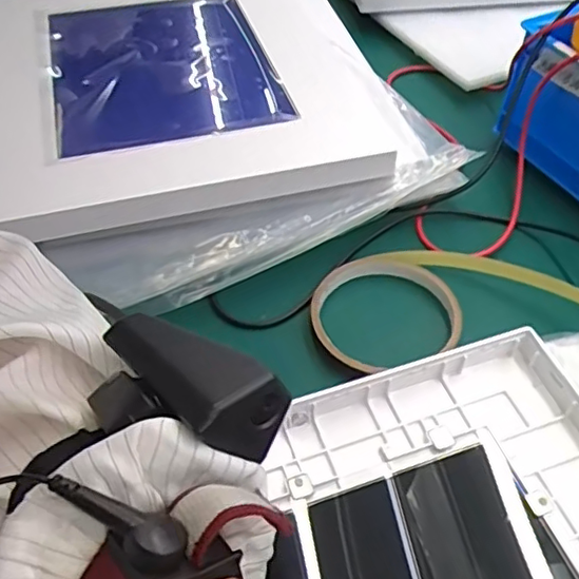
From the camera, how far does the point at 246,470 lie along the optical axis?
7.55 inches

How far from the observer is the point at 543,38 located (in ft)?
1.312

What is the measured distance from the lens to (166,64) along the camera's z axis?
1.529ft

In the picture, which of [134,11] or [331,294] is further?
[134,11]

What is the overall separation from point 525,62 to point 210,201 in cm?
23.1

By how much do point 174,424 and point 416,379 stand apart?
16.2cm

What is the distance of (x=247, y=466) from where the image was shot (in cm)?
19.2

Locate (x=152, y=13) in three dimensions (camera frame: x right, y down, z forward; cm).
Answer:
(-11.3, -22.8, 51.7)

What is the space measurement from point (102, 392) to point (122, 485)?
0.044m

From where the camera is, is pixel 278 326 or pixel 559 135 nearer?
pixel 278 326

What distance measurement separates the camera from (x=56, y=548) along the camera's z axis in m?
0.170

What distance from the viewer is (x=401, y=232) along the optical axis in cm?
41.9

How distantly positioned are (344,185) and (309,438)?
168mm

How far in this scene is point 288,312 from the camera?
0.367 m

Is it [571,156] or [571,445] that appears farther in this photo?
[571,156]

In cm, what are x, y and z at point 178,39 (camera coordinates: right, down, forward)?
(-8.6, -19.3, 48.5)

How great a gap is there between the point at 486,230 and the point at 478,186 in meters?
0.035

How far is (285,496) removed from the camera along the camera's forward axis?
0.923 ft

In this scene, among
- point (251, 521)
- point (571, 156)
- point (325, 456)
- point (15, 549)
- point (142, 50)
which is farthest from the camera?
point (142, 50)

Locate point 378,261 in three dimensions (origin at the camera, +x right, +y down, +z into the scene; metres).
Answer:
(0.055, -0.018, 0.389)

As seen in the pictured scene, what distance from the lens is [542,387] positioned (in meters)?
0.319

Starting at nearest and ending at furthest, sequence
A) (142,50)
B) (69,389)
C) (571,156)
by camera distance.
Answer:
(69,389), (571,156), (142,50)

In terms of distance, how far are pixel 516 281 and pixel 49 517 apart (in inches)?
11.63
